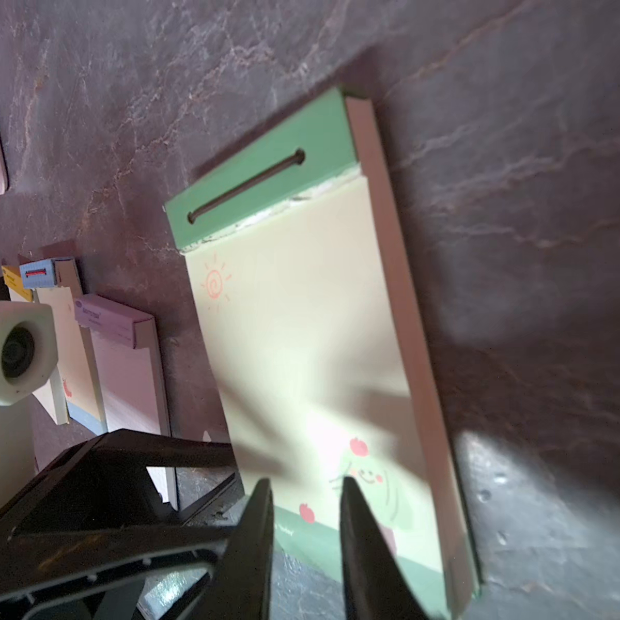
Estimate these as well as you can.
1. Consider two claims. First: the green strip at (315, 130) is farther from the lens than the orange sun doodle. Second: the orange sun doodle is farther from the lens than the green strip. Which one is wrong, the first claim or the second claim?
the first claim
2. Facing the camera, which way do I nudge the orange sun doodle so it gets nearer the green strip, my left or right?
left
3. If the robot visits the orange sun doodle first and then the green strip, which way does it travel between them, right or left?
right
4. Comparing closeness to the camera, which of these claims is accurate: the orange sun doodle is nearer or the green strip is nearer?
the green strip is nearer
